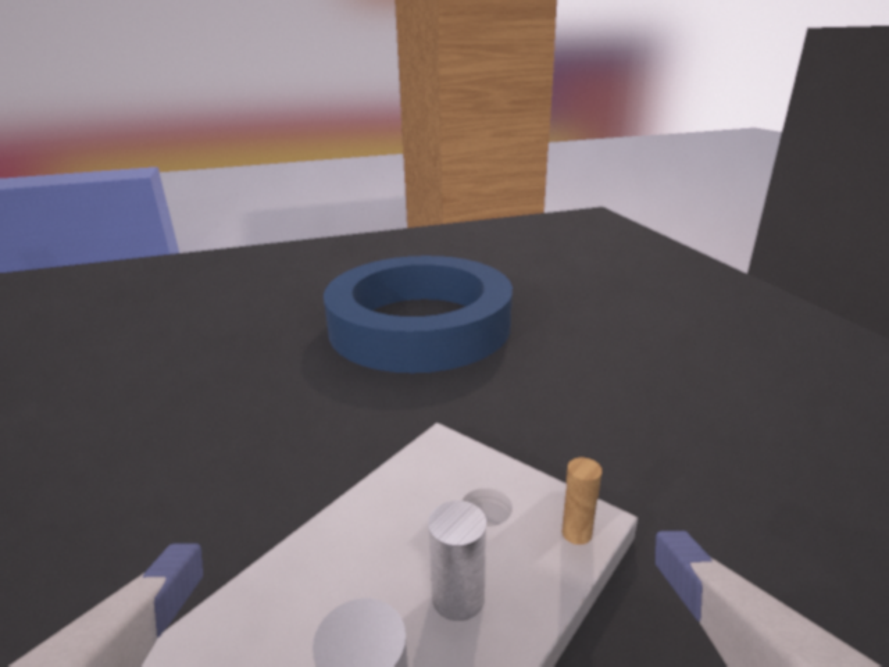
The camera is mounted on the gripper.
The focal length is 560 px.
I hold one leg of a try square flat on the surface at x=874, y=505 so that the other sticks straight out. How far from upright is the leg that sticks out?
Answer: 0 degrees
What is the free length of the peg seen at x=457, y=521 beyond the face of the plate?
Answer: 2.9 centimetres
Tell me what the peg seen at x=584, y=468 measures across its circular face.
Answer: 1.0 centimetres
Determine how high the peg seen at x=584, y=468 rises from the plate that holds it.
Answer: 2.6 centimetres
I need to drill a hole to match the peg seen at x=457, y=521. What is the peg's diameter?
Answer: 1.5 centimetres
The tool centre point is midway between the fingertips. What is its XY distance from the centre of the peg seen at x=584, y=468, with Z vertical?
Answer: 6.2 centimetres
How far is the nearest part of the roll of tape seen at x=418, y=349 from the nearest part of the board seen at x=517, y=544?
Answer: 5.7 centimetres
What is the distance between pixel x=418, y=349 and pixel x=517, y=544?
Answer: 12.5 centimetres
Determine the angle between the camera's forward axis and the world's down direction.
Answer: 62 degrees
